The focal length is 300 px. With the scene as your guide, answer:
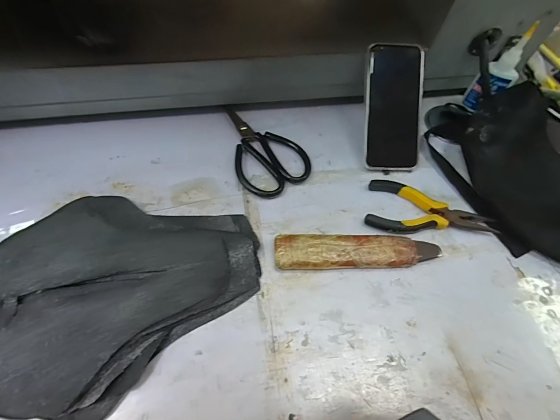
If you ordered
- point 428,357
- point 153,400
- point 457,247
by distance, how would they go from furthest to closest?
point 457,247, point 428,357, point 153,400

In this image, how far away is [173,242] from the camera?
331 mm

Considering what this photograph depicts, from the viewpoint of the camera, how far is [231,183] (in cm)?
39.2

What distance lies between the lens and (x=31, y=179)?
38.2 centimetres

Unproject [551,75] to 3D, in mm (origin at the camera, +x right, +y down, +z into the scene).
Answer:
(451, -223, 493)

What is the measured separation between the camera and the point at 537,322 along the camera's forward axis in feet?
1.039

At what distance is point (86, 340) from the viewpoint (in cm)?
27.1

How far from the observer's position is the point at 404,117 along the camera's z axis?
0.406 m

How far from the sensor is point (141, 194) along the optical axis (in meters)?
0.377

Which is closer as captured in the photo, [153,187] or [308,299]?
[308,299]

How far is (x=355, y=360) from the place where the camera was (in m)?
0.292

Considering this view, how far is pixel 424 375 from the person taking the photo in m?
0.287

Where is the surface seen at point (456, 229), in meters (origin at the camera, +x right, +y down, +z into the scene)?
(0.220, 0.024, 0.370)

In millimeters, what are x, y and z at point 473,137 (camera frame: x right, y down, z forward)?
(255, -96, 392)

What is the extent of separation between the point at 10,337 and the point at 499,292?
49.7 cm

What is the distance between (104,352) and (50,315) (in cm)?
6.6

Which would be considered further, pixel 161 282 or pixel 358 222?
pixel 358 222

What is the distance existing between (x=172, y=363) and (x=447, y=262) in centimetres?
31.8

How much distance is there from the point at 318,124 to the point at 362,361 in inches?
12.67

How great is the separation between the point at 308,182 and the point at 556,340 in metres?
0.316

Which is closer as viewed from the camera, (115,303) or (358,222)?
(115,303)

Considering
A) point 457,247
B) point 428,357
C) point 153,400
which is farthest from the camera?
point 457,247

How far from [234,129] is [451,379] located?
389 mm
